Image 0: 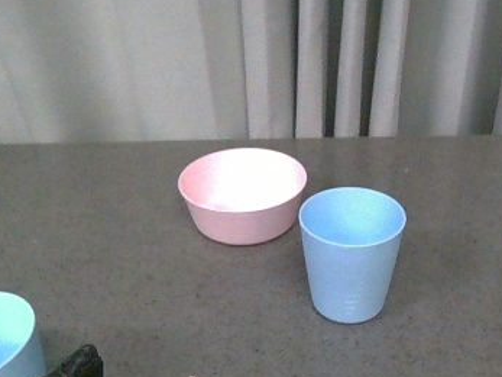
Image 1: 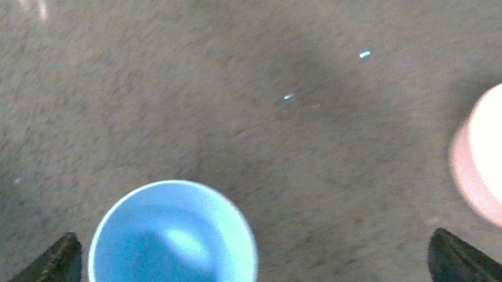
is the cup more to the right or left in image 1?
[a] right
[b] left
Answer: [b]
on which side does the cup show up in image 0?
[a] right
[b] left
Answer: [a]
